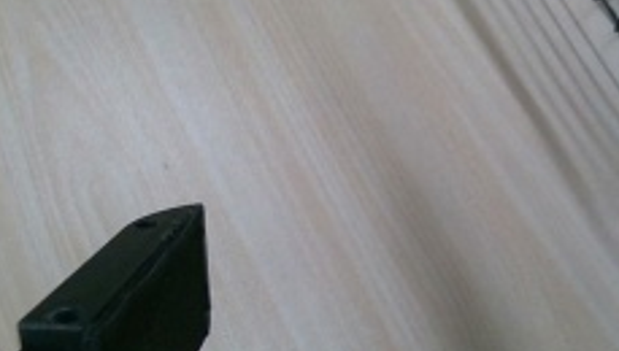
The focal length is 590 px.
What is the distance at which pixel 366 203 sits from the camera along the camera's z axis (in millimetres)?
187

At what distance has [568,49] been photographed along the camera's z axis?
0.590ft

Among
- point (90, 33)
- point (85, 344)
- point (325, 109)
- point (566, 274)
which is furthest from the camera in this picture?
point (90, 33)

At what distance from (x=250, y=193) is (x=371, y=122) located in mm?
46

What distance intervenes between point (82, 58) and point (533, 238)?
0.166m

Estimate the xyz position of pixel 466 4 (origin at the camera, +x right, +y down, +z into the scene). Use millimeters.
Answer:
(52, -56, 190)

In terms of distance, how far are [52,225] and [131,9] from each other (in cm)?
8.0

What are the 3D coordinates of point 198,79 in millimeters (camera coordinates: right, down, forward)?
(-37, -33, 206)

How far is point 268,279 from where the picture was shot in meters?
0.190

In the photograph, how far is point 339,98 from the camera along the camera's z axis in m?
0.194

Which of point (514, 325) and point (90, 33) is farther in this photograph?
point (90, 33)

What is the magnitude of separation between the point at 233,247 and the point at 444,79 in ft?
0.286

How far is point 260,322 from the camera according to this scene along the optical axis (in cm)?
18.8

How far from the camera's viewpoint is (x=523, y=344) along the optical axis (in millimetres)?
169

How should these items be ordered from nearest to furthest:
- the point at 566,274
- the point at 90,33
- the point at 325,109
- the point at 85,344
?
the point at 85,344, the point at 566,274, the point at 325,109, the point at 90,33

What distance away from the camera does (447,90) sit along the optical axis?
0.612ft

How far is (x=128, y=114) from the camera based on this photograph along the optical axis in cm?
21.0

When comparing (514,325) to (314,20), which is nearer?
(514,325)

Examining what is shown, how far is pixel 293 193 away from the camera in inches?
7.57

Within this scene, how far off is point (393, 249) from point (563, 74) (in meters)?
0.077

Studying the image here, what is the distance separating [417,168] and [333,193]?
0.028 metres

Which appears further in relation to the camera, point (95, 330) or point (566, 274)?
point (566, 274)

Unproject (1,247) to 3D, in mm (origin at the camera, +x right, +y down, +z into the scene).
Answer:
(-104, 25, 211)
